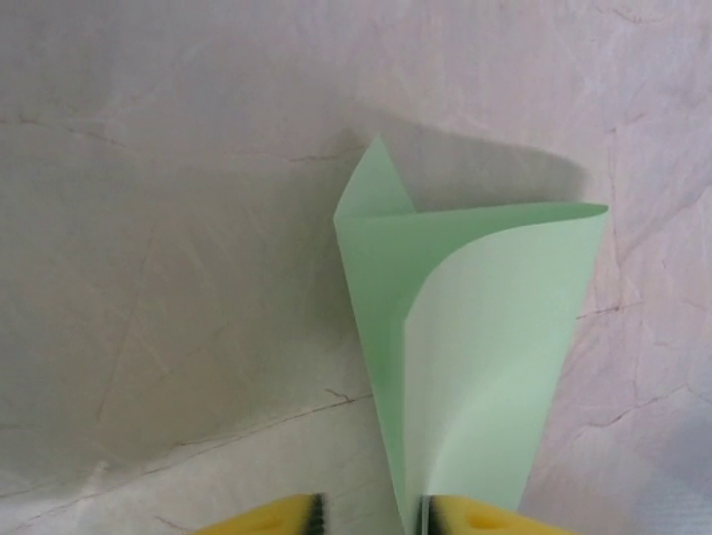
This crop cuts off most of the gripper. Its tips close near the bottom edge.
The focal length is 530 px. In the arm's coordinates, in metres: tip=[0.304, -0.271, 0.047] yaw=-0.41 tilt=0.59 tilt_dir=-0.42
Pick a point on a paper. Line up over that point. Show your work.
Paper: at (466, 297)
Spot straight below the gripper: (297, 435)
Offset right in the image ≈ 0.038 m
Offset up in the image ≈ 0.028 m
Image right, in the arm's axes = (cos(yaw), sin(yaw)) = (cos(-0.41), sin(-0.41)) = (0.917, -0.399)
Image up, in the arm's axes = (-sin(yaw), cos(yaw)) = (0.399, 0.917)
Move = offset right × image right + offset up × image up = 0.038 × (0.917, -0.399) + 0.028 × (0.399, 0.917) = (0.046, 0.011) m
Target = tip + move = (0.304, -0.271) + (0.046, 0.011) = (0.350, -0.260) m
Length of the move = √(0.046² + 0.011²) = 0.047 m
Lined up before the move (within 0.02 m)? 0.047 ≥ 0.02, so no
